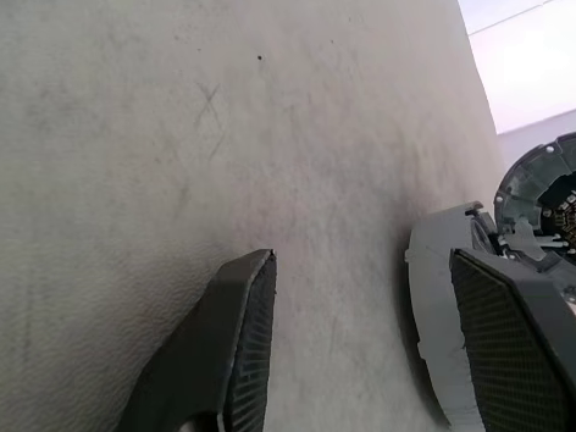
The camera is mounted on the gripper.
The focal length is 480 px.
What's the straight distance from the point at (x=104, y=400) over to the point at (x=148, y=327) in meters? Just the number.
0.013
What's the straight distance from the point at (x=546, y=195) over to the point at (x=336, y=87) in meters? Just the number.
0.093
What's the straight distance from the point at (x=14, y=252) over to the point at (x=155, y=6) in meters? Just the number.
0.065
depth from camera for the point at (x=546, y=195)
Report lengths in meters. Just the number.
0.181
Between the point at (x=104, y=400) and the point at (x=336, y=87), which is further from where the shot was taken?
point at (x=336, y=87)
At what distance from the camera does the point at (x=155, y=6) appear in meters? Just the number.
0.107
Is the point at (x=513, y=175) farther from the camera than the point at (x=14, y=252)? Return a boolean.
True
